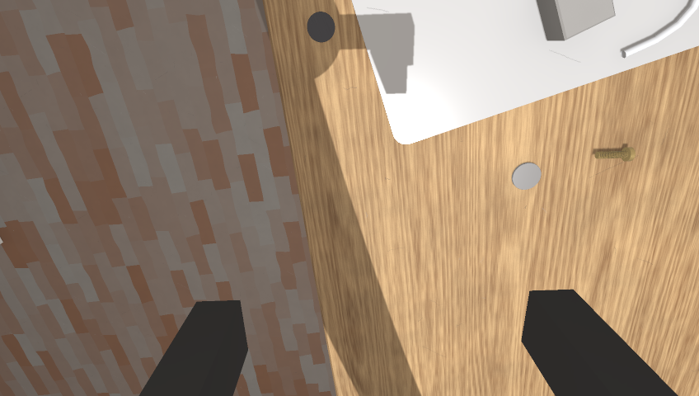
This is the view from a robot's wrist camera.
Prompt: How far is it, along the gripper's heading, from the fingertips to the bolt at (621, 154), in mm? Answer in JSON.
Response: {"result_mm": 190}

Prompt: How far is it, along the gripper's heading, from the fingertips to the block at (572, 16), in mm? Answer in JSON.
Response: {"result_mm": 166}

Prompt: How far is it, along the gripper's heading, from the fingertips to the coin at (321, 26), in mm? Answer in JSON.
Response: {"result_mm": 191}

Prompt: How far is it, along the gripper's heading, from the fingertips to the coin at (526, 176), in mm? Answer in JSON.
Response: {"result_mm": 197}

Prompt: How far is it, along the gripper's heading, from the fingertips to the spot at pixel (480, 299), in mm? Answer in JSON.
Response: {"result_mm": 204}

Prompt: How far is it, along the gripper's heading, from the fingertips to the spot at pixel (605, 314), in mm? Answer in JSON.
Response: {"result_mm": 206}

